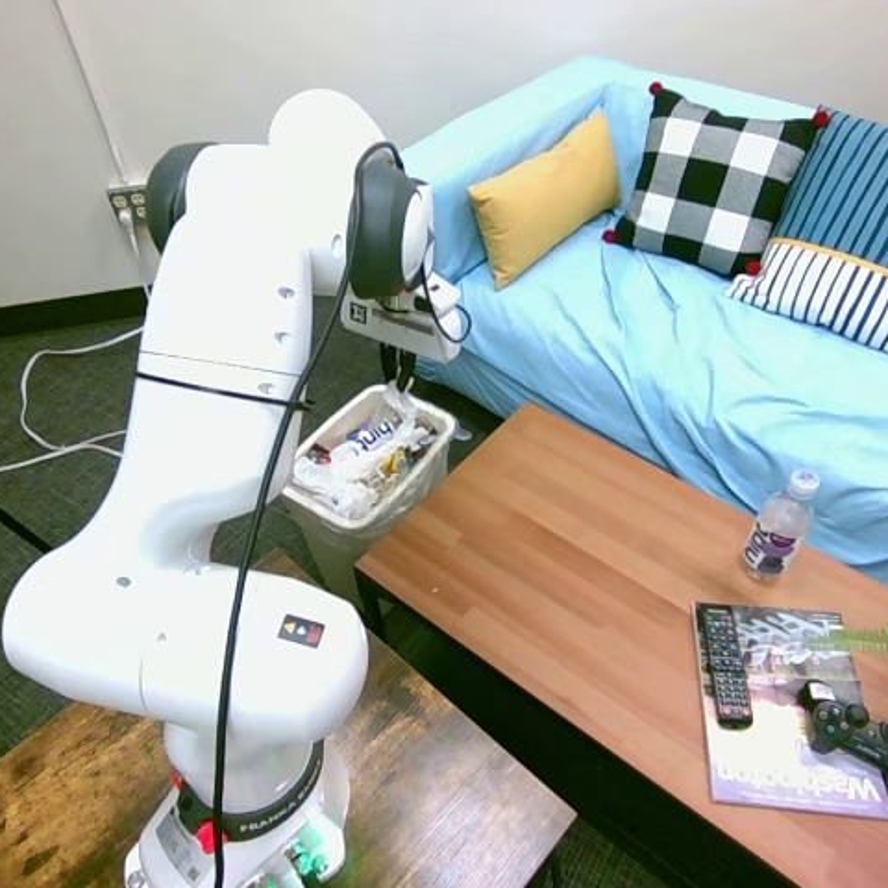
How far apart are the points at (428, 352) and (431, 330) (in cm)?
3.8
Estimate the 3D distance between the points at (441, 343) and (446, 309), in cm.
5.2
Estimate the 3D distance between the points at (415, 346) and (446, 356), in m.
0.056
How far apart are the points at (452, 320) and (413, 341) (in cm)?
7.3
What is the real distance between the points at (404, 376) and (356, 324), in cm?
11.1
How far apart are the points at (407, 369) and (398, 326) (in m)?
0.079
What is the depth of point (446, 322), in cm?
107.2
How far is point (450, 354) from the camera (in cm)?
109.8
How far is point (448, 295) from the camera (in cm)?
107.5
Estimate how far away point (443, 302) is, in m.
1.058
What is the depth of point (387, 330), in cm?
112.9
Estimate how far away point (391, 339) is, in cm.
113.5
